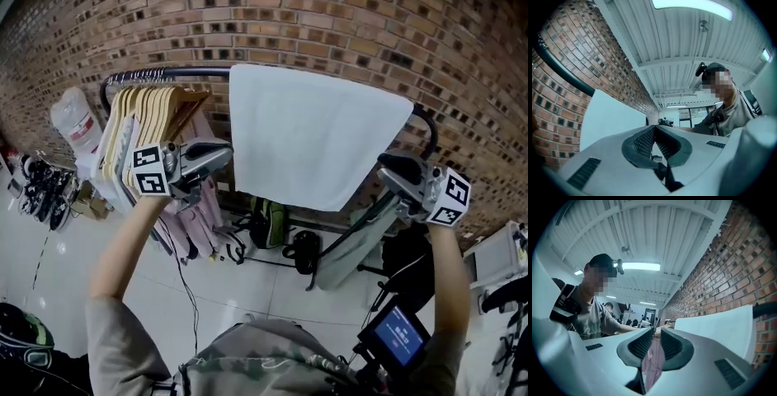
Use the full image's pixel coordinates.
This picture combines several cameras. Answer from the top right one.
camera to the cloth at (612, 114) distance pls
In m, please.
Its depth is about 0.176 meters.
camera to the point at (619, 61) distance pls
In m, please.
Its depth is about 0.689 meters.
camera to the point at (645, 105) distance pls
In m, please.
Its depth is about 1.594 meters.
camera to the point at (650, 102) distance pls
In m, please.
Its depth is about 2.153 meters.
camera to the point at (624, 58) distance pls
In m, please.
Its depth is about 0.773 meters.
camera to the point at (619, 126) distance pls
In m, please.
Its depth is about 0.198 meters.
